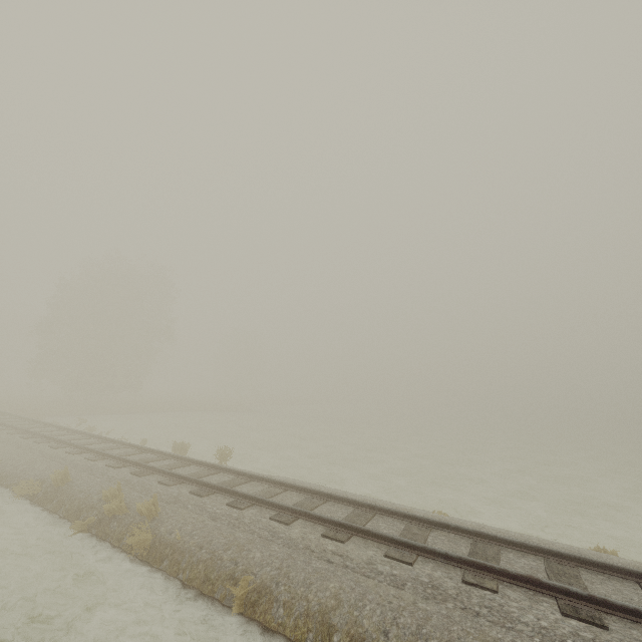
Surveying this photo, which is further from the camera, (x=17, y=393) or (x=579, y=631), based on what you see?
(x=17, y=393)

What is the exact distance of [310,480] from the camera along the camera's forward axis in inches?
606

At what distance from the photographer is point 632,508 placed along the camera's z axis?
575 inches

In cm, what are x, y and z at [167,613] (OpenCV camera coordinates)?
(-289, 548, 602)

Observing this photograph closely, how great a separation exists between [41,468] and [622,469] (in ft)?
109

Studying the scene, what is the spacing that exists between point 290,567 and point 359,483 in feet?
34.2

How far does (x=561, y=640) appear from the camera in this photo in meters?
4.57

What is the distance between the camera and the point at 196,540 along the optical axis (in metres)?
6.95

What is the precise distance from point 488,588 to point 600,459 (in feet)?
94.4

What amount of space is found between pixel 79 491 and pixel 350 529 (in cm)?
793

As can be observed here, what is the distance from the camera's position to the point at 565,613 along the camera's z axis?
16.2 ft

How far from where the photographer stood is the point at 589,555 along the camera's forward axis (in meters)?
7.34

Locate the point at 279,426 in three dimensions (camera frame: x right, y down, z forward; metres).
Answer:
(-4.00, 10.17, 30.86)

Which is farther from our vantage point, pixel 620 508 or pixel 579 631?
pixel 620 508

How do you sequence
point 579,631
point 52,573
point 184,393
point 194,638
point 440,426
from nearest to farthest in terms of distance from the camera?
point 579,631
point 194,638
point 52,573
point 440,426
point 184,393

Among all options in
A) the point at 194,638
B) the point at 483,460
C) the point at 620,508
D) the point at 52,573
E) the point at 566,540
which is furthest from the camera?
the point at 483,460

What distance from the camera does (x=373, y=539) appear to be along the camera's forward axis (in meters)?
6.88

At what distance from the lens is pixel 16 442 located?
13.7 m

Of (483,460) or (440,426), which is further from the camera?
(440,426)

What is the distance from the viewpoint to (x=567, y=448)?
3012cm
